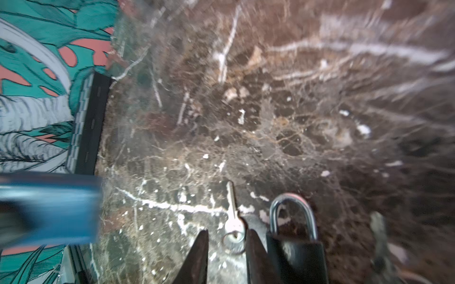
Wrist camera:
[request] Measured only along the gripper's pointing direction, how far away from the fingertips is the small silver key at (232, 221), in centimetres?
[reply] About 3 cm.
